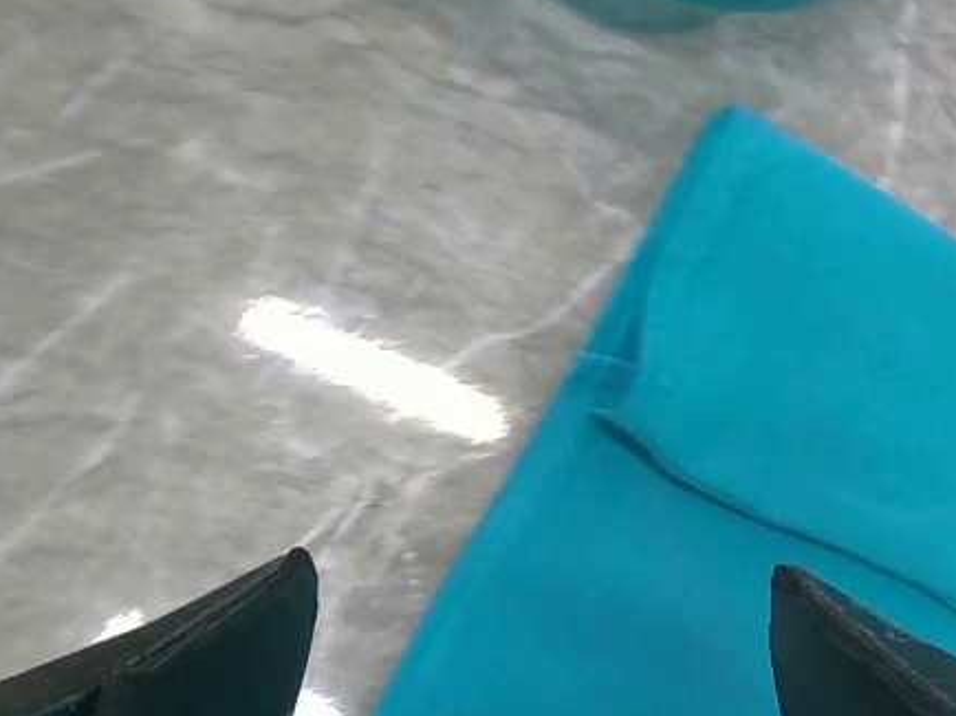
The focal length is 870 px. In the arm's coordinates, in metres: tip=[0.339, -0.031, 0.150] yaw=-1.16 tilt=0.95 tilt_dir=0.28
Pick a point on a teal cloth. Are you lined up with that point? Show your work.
Teal cloth: at (813, 384)
Going straight down, the gripper lands at: (486, 557)
Gap right in the picture ≈ 0.109 m
Gap up in the picture ≈ 0.059 m
Picture right, in the arm's axes = (cos(yaw), sin(yaw)) = (cos(-1.16), sin(-1.16)) = (0.399, -0.917)
Picture up, in the arm's axes = (-sin(yaw), cos(yaw)) = (0.917, 0.399)
Move = gap right × picture right + gap up × picture up = 0.109 × (0.399, -0.917) + 0.059 × (0.917, 0.399) = (0.098, -0.076) m
Goal = tip + move = (0.339, -0.031) + (0.098, -0.076) = (0.437, -0.107) m
Distance to move = √(0.098² + (-0.076)²) = 0.124 m
Lined up (within 0.02 m)? 0.124 ≥ 0.02, so no
